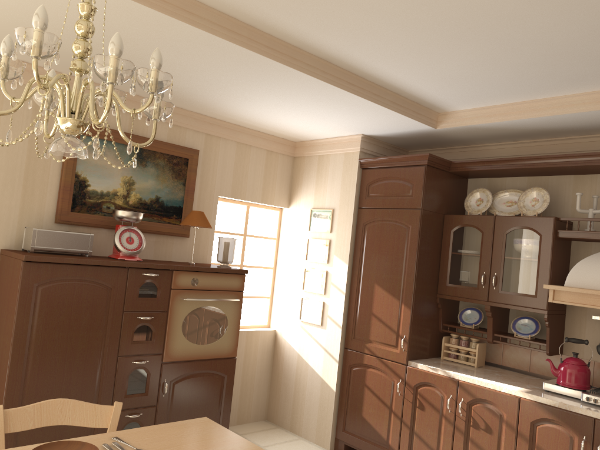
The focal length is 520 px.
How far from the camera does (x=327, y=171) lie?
4.44 m

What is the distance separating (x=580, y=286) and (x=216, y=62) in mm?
2493

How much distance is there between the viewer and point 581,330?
3436 mm

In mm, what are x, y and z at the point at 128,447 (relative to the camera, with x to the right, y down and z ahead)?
(-604, 781, 1833)

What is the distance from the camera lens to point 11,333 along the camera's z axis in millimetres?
2815

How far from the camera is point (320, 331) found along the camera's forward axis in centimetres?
428

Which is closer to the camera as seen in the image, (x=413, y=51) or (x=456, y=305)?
(x=413, y=51)

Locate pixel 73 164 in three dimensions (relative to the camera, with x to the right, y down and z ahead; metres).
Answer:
(-1.48, -0.40, 3.42)

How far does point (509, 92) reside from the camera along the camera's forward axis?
3.12 metres

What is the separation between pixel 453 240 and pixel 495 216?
360 millimetres

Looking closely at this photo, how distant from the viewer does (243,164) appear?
438cm

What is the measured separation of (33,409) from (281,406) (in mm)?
2797

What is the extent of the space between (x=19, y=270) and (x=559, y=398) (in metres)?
3.13

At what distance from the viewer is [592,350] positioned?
3.11 m

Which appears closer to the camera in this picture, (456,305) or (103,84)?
(103,84)

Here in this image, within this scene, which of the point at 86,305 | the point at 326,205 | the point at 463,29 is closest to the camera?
the point at 463,29

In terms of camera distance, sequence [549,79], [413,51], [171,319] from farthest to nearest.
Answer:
[171,319], [549,79], [413,51]

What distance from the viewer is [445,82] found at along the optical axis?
121 inches

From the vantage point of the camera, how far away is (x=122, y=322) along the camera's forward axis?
3215 millimetres

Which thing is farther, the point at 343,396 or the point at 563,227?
the point at 343,396

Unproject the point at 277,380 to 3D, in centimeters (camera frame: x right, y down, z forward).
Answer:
(-20, 137, 460)

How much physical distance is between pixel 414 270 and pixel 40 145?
8.62ft

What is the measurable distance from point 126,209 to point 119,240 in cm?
39
